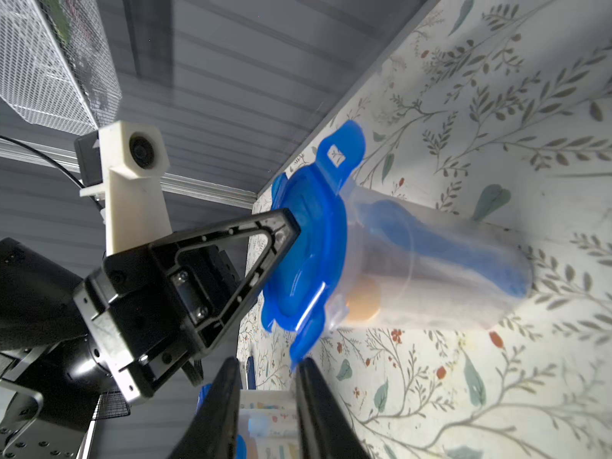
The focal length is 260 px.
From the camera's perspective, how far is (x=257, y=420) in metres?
0.276

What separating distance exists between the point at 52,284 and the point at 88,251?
712mm

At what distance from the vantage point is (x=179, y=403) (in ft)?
2.428

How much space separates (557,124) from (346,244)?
0.169 meters

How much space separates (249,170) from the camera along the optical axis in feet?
2.423

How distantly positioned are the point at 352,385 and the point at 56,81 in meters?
0.475

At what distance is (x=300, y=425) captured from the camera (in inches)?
2.80

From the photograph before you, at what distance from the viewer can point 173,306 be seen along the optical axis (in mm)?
132

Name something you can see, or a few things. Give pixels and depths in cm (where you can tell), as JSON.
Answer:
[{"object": "blue toothbrush", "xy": [452, 254], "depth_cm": 15.2}, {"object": "tan bottle cap", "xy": [363, 300], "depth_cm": 12.7}, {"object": "blue clip lid", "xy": [309, 254]}, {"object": "clear jar", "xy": [432, 274]}]

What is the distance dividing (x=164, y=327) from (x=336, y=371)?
269 millimetres

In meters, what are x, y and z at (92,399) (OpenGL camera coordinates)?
(-0.156, -0.116, -0.169)

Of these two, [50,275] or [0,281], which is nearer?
[0,281]

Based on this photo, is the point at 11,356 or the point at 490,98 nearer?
the point at 11,356

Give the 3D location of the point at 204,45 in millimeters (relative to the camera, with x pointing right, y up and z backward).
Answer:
(-155, 261, -368)

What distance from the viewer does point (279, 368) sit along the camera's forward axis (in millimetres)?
495

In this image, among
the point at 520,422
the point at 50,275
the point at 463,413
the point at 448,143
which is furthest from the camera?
the point at 448,143

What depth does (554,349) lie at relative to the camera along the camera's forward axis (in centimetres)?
16.8

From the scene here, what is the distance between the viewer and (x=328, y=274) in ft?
0.359
